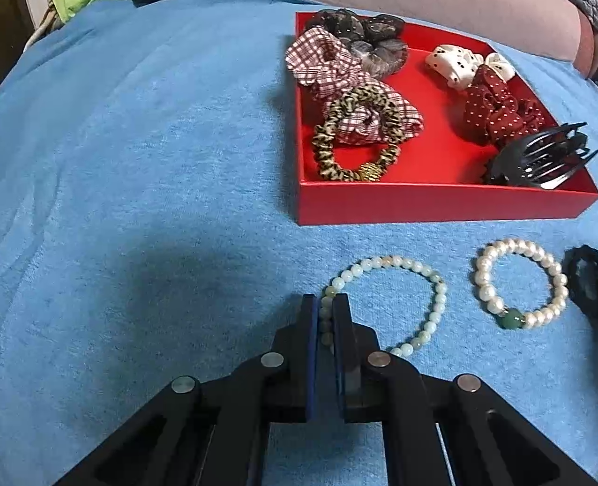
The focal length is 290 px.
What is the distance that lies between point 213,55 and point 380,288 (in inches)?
10.49

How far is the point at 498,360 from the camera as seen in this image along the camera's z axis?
0.371ft

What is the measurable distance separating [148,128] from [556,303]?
0.305 metres

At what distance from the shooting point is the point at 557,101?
0.795 ft

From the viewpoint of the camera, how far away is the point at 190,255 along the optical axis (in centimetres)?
14.1

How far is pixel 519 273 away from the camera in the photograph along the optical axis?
0.447ft

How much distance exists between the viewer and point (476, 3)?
313 millimetres

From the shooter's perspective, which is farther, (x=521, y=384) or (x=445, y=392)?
(x=521, y=384)

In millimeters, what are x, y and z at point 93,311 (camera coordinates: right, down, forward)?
(-111, 37, 123)

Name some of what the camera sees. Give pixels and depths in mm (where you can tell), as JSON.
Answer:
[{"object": "red tray", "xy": [445, 201], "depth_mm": 136}, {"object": "pearl bracelet", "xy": [558, 281]}, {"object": "blue towel", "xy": [117, 197], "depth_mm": 156}, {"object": "pale bead bracelet", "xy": [431, 290]}]

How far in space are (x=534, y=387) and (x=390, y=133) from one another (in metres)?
0.173

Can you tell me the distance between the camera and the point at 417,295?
0.132m

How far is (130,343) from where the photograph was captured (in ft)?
0.386

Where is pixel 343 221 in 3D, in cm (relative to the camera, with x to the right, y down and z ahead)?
(2.3, -1.1, 15.0)

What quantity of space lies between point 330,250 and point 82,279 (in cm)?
14.2

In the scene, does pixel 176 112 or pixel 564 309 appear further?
pixel 176 112

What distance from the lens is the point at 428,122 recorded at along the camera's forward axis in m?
0.193

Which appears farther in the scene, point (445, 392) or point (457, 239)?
point (457, 239)
